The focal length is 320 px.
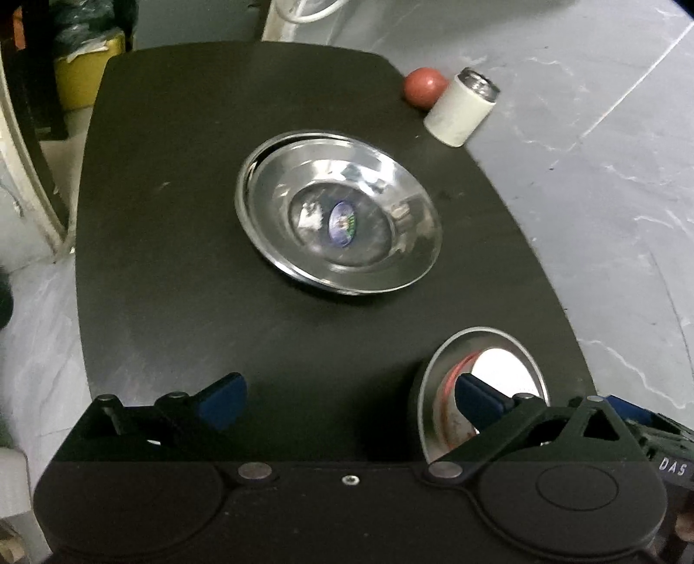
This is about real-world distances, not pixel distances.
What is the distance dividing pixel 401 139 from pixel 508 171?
155 millimetres

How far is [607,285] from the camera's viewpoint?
0.987 ft

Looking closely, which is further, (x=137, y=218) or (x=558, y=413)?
(x=137, y=218)

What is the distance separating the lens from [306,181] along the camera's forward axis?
0.873 ft

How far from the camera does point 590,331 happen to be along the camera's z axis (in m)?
0.333

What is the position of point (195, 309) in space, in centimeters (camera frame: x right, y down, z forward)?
(-10.6, 0.8, 20.2)

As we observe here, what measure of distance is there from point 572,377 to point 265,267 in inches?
14.26

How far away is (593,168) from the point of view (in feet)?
0.910

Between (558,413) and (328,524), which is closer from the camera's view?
(328,524)

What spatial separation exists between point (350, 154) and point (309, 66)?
235mm

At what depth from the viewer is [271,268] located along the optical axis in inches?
9.29

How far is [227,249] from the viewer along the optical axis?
228 millimetres

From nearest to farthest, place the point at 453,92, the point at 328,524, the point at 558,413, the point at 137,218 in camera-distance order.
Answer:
the point at 328,524
the point at 558,413
the point at 137,218
the point at 453,92

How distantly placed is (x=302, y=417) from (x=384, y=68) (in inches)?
21.78

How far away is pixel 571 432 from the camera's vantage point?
0.067 m

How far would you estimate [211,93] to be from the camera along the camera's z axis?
0.956 feet

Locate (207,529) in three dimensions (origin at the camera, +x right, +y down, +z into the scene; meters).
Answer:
(-0.024, 0.039, 0.040)

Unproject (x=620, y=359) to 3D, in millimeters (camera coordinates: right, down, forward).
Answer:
(338, 77, 297)

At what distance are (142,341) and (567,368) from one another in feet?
1.394

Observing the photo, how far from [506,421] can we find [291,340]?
6.43 inches

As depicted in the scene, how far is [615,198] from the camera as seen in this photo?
26.4 centimetres

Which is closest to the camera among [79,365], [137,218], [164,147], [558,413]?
[558,413]

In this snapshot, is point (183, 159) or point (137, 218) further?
point (183, 159)
